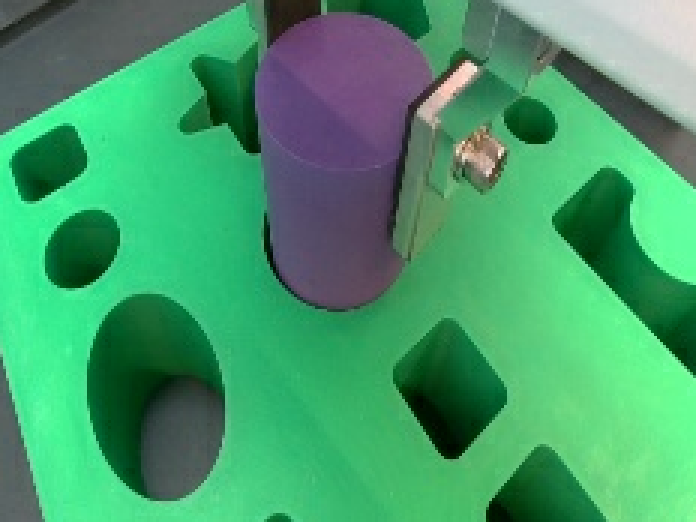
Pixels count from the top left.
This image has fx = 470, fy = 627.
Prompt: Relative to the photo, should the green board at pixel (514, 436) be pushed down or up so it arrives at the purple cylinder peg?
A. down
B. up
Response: B

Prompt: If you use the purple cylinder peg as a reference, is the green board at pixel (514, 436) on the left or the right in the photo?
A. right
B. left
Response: A

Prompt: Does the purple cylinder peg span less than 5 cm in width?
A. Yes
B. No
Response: A

